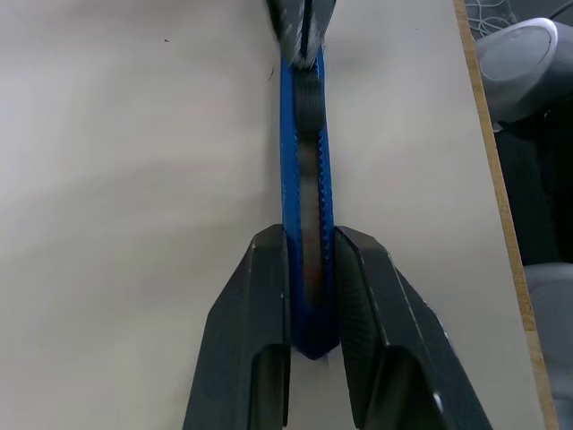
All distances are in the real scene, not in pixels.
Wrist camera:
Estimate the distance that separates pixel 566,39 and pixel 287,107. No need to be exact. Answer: 33 centimeters
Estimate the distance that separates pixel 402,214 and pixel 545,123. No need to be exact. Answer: 31 centimeters
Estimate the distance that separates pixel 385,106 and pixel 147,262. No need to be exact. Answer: 10 centimeters
